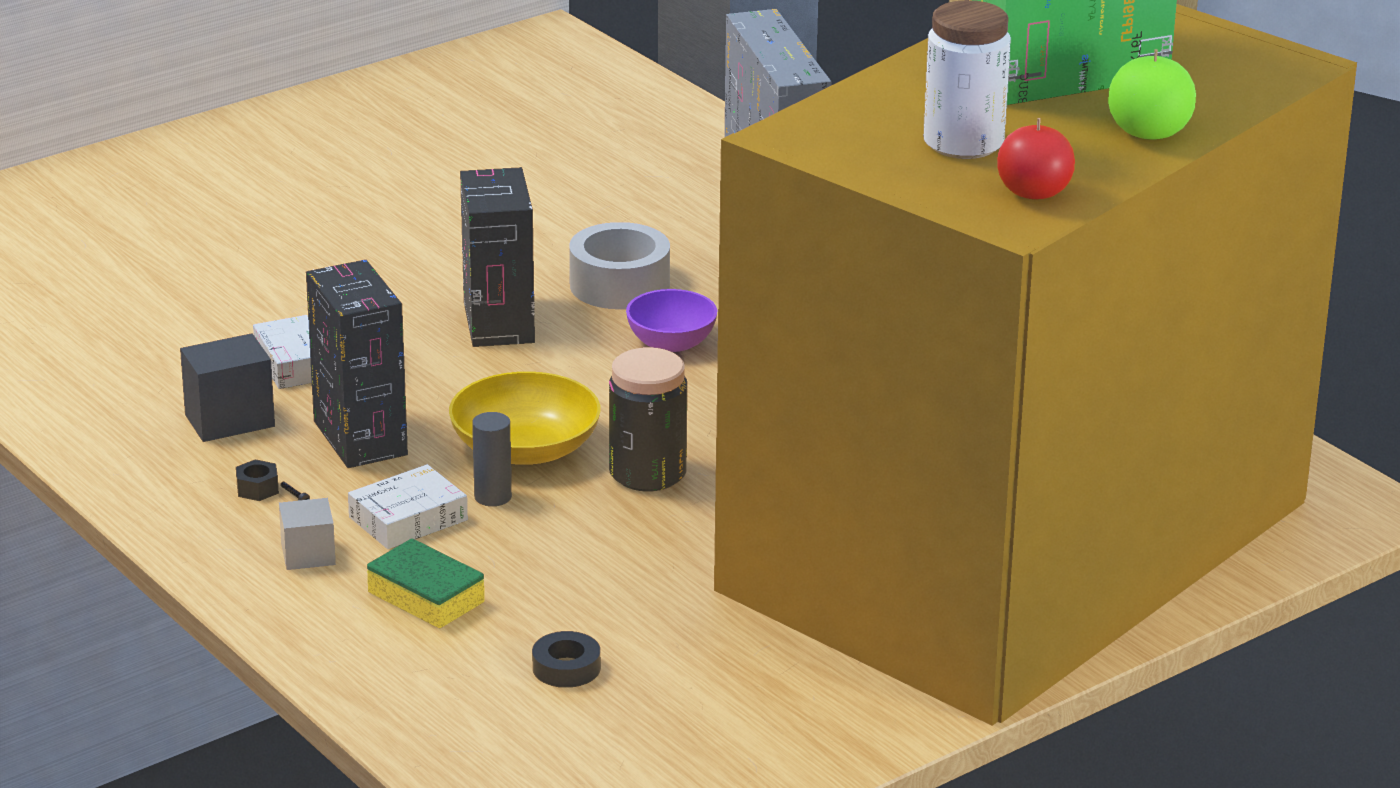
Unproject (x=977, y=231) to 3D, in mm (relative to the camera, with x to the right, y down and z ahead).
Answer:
(222, -130, 2720)

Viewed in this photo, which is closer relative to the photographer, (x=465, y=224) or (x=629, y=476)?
(x=629, y=476)

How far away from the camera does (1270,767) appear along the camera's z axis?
4344 millimetres

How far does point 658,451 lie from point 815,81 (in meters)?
0.443

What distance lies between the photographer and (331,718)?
291.0cm

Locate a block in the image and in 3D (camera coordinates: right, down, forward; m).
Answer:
(307, 533), at (-0.358, 0.127, 3.096)

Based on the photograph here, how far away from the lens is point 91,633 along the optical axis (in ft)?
13.690

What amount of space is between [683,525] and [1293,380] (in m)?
0.581

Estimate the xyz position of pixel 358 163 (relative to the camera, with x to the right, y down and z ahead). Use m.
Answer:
(-0.387, -0.261, 3.842)

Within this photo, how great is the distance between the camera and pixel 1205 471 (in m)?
3.049

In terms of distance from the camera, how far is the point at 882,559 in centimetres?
292.4

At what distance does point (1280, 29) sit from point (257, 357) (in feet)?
10.757

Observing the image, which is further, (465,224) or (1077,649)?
(465,224)

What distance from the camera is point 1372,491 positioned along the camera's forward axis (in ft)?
10.668

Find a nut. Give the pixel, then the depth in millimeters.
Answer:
(257, 480), 3207 millimeters

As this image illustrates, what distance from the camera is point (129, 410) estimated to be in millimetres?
3358

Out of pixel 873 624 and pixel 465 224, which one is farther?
pixel 465 224

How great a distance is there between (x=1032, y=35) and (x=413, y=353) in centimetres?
84.8

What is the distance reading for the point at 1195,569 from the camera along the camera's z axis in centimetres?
310.2
